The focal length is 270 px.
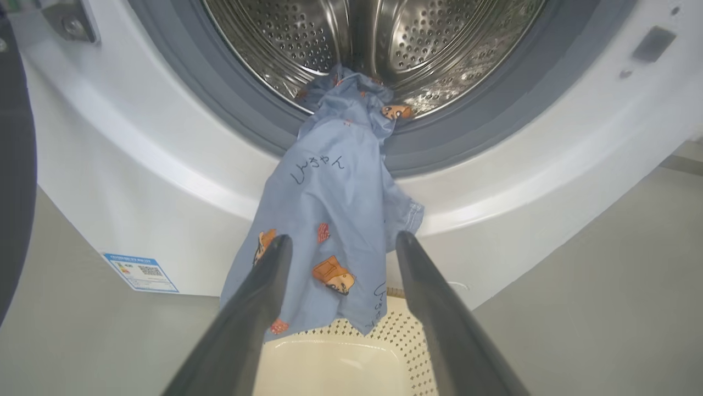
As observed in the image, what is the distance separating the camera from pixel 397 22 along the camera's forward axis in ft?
1.591

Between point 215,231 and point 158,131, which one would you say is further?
point 215,231

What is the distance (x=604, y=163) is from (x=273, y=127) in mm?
309

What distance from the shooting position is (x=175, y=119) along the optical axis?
8.77 inches

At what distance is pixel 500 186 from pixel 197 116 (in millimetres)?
291

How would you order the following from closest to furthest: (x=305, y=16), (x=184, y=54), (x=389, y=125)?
1. (x=184, y=54)
2. (x=389, y=125)
3. (x=305, y=16)

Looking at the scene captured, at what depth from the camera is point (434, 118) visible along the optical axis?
0.299 m

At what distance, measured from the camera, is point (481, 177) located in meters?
0.273

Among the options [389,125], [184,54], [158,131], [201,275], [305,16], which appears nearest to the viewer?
[184,54]

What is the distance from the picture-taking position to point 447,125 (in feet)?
0.923

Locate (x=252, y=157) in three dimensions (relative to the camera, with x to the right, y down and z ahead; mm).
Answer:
(-92, -49, 253)

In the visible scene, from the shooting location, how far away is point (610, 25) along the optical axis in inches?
6.87

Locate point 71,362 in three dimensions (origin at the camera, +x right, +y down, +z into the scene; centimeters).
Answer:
(-35.7, 19.4, 32.1)

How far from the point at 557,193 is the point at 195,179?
0.363 meters

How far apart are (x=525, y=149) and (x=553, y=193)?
57mm

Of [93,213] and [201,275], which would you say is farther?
[201,275]

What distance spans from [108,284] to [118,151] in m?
0.261

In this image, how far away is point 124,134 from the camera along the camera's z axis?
8.70 inches

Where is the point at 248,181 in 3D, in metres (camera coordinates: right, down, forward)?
(-0.103, -0.029, 0.270)

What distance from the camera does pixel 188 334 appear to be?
36.0 cm

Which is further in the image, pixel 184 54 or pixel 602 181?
pixel 602 181

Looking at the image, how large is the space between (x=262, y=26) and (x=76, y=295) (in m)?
0.522

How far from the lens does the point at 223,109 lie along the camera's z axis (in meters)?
0.219
